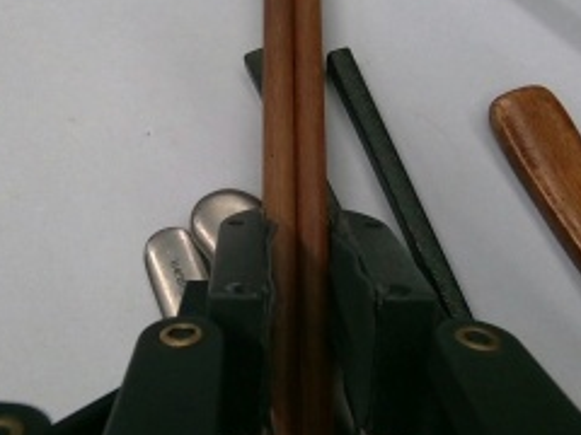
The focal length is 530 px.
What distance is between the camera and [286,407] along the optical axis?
0.08 metres

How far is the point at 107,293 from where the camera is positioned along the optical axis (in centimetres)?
11.9

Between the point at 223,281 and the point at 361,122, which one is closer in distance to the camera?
the point at 223,281

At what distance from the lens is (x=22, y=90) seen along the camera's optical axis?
140 millimetres

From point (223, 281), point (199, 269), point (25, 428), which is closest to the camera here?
point (25, 428)

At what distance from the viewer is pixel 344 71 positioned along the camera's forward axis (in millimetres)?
134

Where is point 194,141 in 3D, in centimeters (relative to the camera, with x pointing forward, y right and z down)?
(13.3, -2.5, -1.9)

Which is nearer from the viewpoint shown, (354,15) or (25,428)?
(25,428)

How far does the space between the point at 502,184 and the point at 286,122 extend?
0.181 ft

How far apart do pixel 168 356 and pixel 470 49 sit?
0.387 feet

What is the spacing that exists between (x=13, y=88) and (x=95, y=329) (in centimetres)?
7.5

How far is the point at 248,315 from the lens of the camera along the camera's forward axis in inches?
2.72

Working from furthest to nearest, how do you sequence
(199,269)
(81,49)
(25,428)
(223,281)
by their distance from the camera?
(81,49) → (199,269) → (223,281) → (25,428)

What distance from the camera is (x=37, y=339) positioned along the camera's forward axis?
11.5cm

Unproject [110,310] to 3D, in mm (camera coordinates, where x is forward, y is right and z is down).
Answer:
(117, -41, 21)

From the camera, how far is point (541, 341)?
0.373ft

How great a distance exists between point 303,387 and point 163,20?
0.11 m

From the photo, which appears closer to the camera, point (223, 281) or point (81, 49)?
point (223, 281)

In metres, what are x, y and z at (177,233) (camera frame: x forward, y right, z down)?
(0.121, -0.026, 0.004)

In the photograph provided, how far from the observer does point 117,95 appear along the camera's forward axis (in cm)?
13.9

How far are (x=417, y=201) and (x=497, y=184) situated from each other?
0.02 meters

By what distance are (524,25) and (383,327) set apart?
112 mm

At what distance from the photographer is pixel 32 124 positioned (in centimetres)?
13.6
